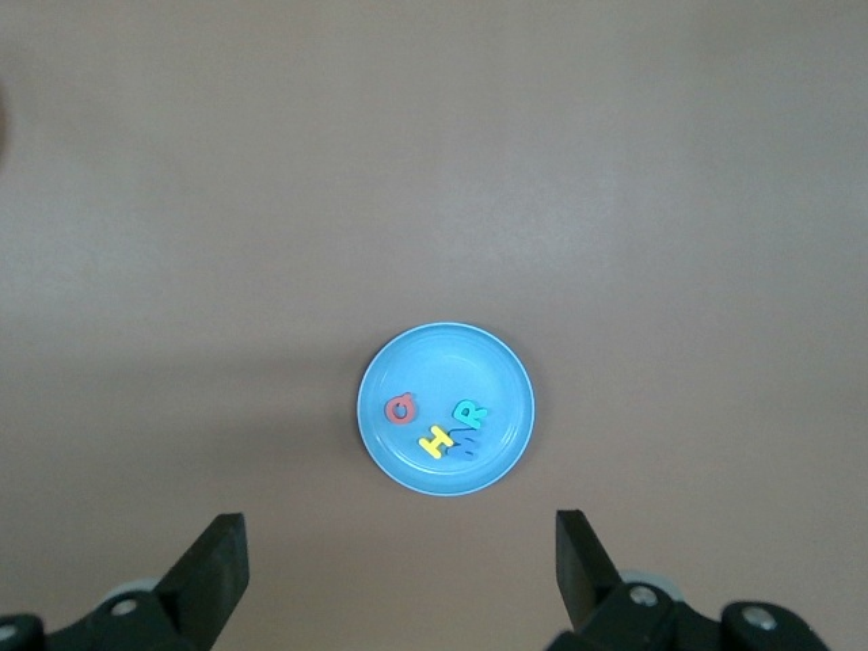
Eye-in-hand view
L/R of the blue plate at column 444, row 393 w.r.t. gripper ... right
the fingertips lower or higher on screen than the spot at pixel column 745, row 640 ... higher
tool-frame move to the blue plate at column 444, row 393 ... 2.3 cm to the right / 6.7 cm down / 43.3 cm forward
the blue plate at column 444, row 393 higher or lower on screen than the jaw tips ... higher
